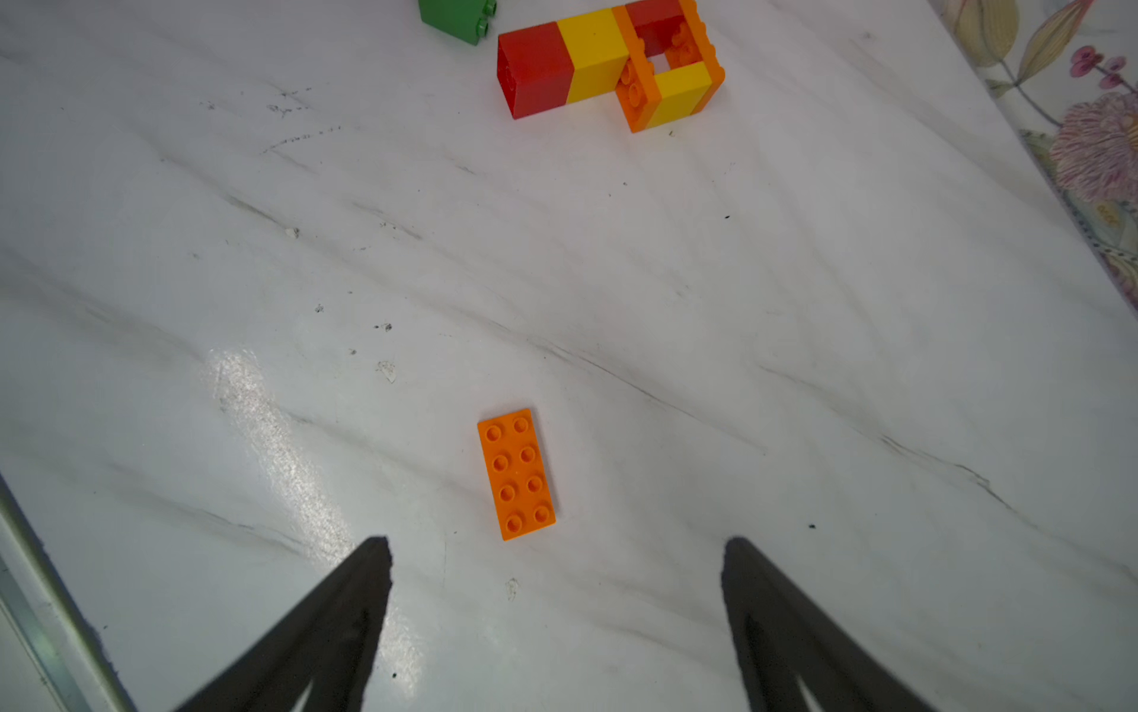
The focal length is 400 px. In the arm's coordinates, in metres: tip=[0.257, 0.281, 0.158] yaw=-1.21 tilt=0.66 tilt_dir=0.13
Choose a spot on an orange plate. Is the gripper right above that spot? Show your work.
Orange plate: pixel (515, 466)
Spot straight below the gripper: (515, 478)
Gap right in the image ~ 0.001 m
Gap up in the image ~ 0.007 m
Image right, in the arm's axes = (cos(yaw), sin(yaw)) = (cos(-1.21), sin(-1.21)) = (0.353, -0.936)
Image up, in the arm's axes = (-sin(yaw), cos(yaw)) = (0.936, 0.353)
Move = gap right * image right + gap up * image up = 0.001 * (0.353, -0.936) + 0.007 * (0.936, 0.353) = (0.007, 0.002) m
New position = tip + move = (0.257, 0.281) + (0.007, 0.002) = (0.264, 0.283) m
Length of the move = sqrt(0.007**2 + 0.002**2) = 0.007 m
Lined up (within 0.02 m)? 0.007 < 0.02, so yes
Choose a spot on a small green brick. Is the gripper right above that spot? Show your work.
Small green brick: pixel (456, 23)
Spot straight below the gripper: (515, 478)
Gap right in the image ~ -0.045 m
Gap up in the image ~ 0.265 m
Image right, in the arm's axes = (cos(yaw), sin(yaw)) = (cos(-1.21), sin(-1.21)) = (0.353, -0.936)
Image up, in the arm's axes = (-sin(yaw), cos(yaw)) = (0.936, 0.353)
Move = gap right * image right + gap up * image up = -0.045 * (0.353, -0.936) + 0.265 * (0.936, 0.353) = (0.232, 0.136) m
New position = tip + move = (0.257, 0.281) + (0.232, 0.136) = (0.489, 0.417) m
Length of the move = sqrt(0.232**2 + 0.136**2) = 0.269 m
Lined up (within 0.02 m)? 0.269 >= 0.02, so no
